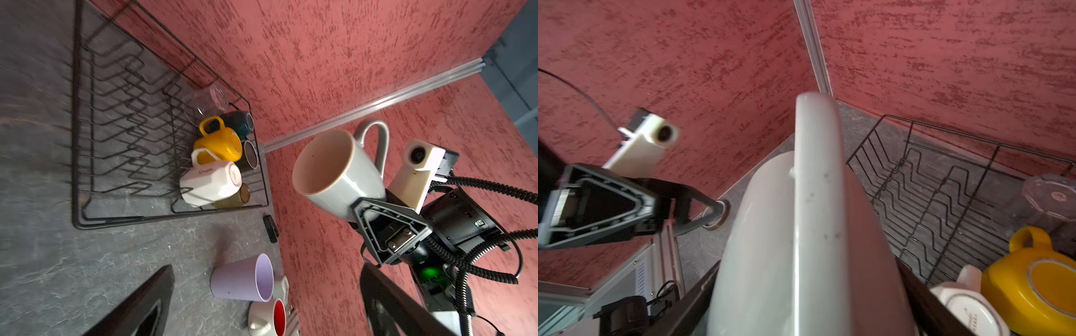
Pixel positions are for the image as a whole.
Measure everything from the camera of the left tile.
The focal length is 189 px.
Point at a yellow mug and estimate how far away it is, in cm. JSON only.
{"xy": [218, 142], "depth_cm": 43.8}
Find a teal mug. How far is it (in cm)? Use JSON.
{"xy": [237, 122], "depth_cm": 52.4}
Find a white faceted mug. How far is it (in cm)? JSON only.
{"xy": [209, 180], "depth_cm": 37.2}
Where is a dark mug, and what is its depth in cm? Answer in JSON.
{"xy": [250, 155], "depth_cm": 53.4}
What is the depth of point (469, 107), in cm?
73.7
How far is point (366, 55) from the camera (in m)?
0.609
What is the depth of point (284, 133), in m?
0.983
